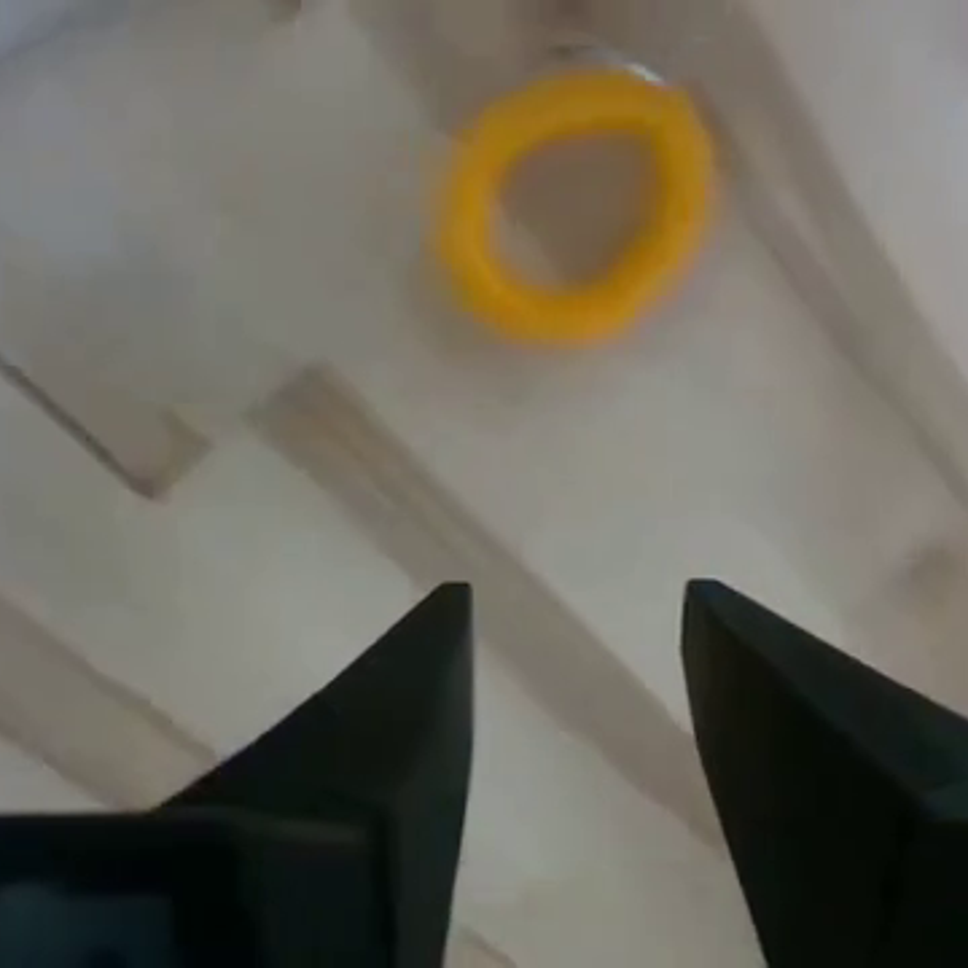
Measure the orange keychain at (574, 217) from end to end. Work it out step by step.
Actual size ~ 5.0 cm
Edge pixels: (574, 68), (574, 342)
Size in pixels = 342 - 68 = 274 px
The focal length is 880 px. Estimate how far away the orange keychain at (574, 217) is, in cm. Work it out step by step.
Depth = focal length * actual size / size in pixels = 880 * 5.0 / 274 = 16.1 cm
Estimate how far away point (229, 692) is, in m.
0.18
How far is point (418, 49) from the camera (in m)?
0.15
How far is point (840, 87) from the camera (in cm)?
17.3
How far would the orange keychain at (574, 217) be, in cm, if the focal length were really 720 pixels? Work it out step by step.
Depth = focal length * actual size / size in pixels = 720 * 5.0 / 274 = 13.1 cm
